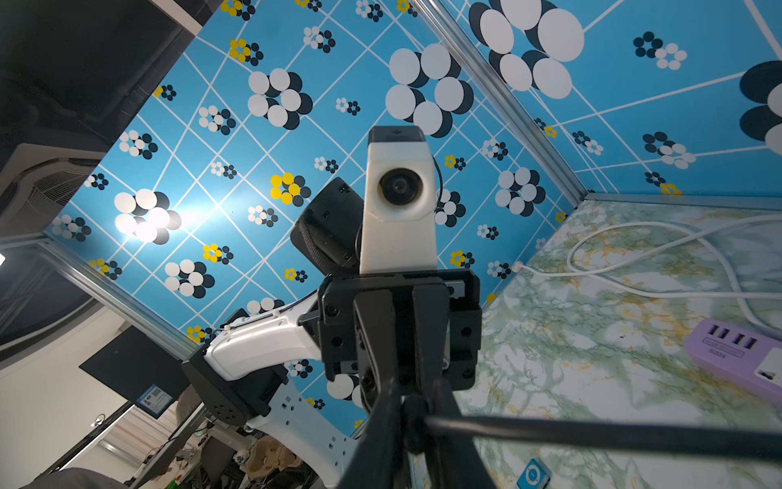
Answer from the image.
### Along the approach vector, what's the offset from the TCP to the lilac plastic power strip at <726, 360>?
Looks like 0.150 m.

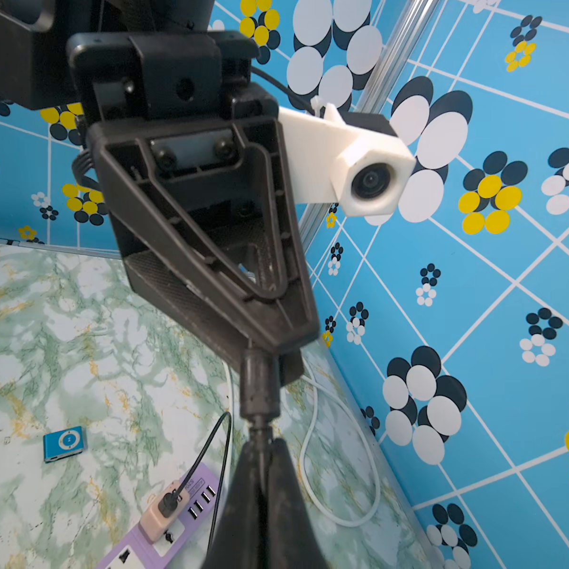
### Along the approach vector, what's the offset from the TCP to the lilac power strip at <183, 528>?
Looks like 0.144 m.

